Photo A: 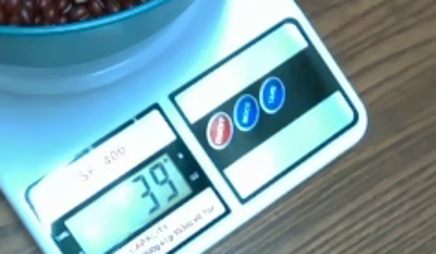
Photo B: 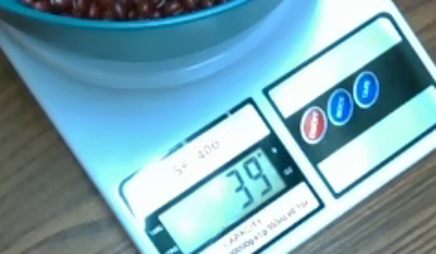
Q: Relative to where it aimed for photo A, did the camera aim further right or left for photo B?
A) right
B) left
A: B) left
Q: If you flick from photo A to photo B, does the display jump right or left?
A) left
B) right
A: B) right
